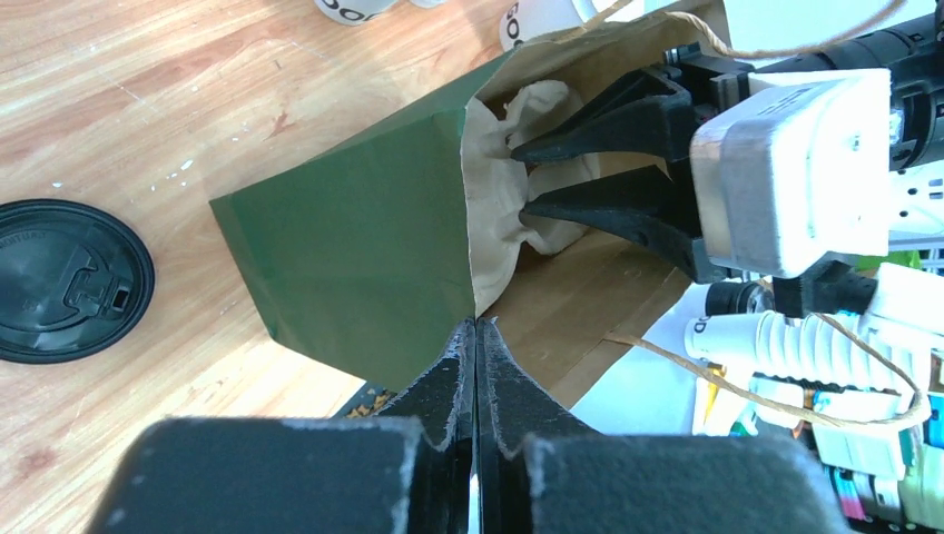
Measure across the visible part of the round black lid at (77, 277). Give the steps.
Actual size ≈ 8.9 cm
Edges: (77, 204), (77, 358)
Size in the image = 358 − 204 = 154 px
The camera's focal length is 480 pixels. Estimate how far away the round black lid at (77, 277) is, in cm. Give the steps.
Distance = focal length × actual size ÷ size in the image = 480 × 8.9 ÷ 154 = 27.7 cm
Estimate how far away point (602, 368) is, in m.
0.18
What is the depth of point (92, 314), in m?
0.28
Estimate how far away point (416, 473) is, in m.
0.03
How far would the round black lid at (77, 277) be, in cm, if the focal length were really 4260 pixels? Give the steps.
Distance = focal length × actual size ÷ size in the image = 4260 × 8.9 ÷ 154 = 246.2 cm
